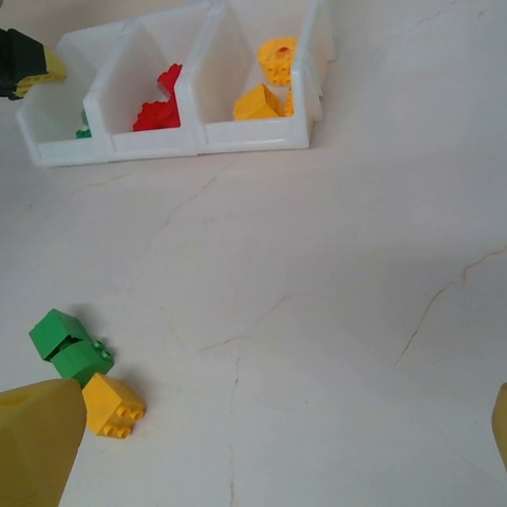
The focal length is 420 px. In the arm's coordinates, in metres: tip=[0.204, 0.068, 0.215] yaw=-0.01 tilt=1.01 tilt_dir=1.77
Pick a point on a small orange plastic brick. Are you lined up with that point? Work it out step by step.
Small orange plastic brick: at (114, 407)
Spot straight below the gripper: (389, 457)
Offset right in the picture ≈ -0.196 m
Offset up in the picture ≈ 0.035 m
Picture right, in the arm's axes = (cos(yaw), sin(yaw)) = (cos(-0.01), sin(-0.01)) = (1.000, -0.010)
Picture up, in the arm's axes = (-sin(yaw), cos(yaw)) = (0.010, 1.000)
Move = offset right × picture right + offset up × picture up = -0.196 × (1.000, -0.010) + 0.035 × (0.010, 1.000) = (-0.196, 0.037) m
Target = tip + move = (0.204, 0.068) + (-0.196, 0.037) = (0.008, 0.105) m
Length of the move = √((-0.196)² + 0.037²) = 0.199 m
Lined up (within 0.02 m)? 0.199 ≥ 0.02, so no
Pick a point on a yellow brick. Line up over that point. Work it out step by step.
Yellow brick: at (258, 105)
Spot straight below the gripper: (389, 457)
Offset right in the picture ≈ -0.085 m
Offset up in the picture ≈ 0.307 m
Picture right, in the arm's axes = (cos(yaw), sin(yaw)) = (cos(-0.01), sin(-0.01)) = (1.000, -0.010)
Picture up, in the arm's axes = (-sin(yaw), cos(yaw)) = (0.010, 1.000)
Move = offset right × picture right + offset up × picture up = -0.085 × (1.000, -0.010) + 0.307 × (0.010, 1.000) = (-0.082, 0.308) m
Target = tip + move = (0.204, 0.068) + (-0.082, 0.308) = (0.122, 0.376) m
Length of the move = √((-0.082)² + 0.308²) = 0.319 m
Already lined up (within 0.02 m)? 0.319 ≥ 0.02, so no
